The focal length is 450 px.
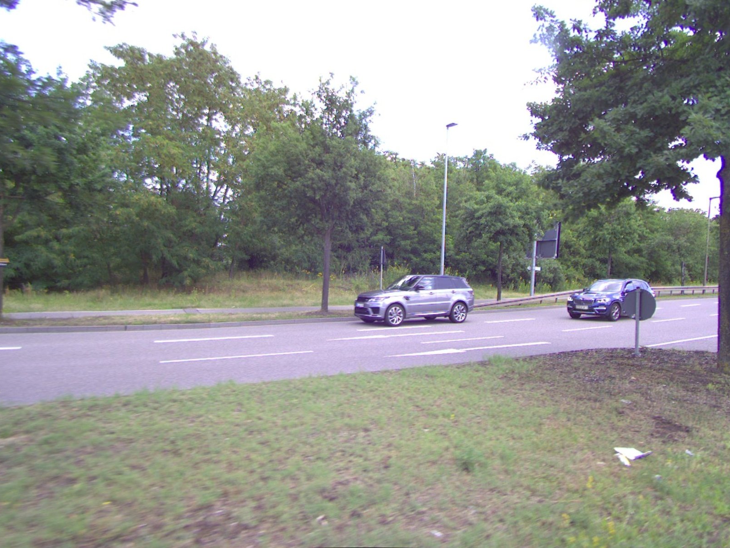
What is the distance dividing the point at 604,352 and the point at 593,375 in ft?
6.80

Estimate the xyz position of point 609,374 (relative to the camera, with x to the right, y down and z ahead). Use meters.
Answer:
(3.82, 1.51, 7.00)

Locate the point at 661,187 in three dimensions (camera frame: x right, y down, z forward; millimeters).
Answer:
(5602, -1575, 8468)

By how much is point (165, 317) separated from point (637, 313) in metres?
13.5

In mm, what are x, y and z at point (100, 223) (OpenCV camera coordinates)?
(-13148, -2408, 22413)

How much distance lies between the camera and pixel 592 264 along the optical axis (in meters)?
41.6

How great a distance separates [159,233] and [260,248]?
689 inches

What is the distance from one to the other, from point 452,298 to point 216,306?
33.6ft

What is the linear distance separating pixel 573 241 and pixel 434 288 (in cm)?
3077

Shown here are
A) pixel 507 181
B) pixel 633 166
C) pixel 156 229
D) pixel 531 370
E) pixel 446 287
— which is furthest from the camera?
pixel 507 181

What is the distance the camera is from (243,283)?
2676 cm

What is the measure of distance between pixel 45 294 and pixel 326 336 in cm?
1577

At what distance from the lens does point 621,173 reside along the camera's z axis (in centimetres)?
609

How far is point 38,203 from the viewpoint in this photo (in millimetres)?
14893

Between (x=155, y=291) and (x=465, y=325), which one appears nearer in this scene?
(x=465, y=325)

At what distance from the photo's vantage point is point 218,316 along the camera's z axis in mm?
16099

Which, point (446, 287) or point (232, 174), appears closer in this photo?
point (446, 287)

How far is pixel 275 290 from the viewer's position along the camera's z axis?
25182mm

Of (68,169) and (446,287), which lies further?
(446,287)

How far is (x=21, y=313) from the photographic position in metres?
16.1

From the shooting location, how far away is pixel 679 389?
242 inches

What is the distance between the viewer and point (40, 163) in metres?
3.78

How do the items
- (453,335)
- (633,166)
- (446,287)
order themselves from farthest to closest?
1. (446,287)
2. (453,335)
3. (633,166)
